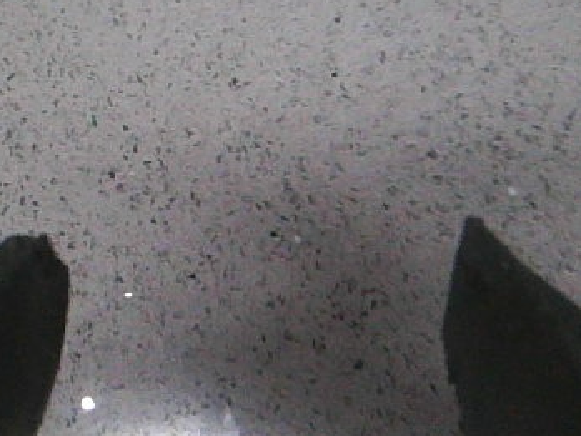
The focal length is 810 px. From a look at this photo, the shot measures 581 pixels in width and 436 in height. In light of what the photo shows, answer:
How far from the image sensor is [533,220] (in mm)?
254

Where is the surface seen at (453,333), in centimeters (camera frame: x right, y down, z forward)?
(2.3, 1.6, 11.8)

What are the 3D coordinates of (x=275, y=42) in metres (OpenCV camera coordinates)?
(-0.005, -0.059, 0.271)

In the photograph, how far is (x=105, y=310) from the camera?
260 mm

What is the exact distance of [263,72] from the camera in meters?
0.27

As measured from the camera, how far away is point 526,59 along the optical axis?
262mm

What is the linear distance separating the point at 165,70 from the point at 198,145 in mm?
29

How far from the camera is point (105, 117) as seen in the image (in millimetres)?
271

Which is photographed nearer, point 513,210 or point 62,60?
point 513,210

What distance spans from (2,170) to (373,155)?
0.12 meters

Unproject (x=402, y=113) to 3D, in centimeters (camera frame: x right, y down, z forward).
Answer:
(3.6, -3.3, 26.3)

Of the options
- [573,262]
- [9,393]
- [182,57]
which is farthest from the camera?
[182,57]

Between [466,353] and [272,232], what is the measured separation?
150 mm

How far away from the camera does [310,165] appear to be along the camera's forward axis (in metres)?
0.26

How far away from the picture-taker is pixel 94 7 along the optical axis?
27.8 centimetres

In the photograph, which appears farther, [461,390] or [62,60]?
[62,60]

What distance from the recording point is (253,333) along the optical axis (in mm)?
256

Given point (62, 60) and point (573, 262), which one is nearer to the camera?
point (573, 262)

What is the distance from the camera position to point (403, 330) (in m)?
0.25

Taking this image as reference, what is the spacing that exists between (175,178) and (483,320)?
6.73 inches

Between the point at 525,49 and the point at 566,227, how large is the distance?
0.06 meters

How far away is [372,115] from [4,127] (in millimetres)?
124

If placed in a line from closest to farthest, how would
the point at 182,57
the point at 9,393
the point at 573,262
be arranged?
the point at 9,393
the point at 573,262
the point at 182,57
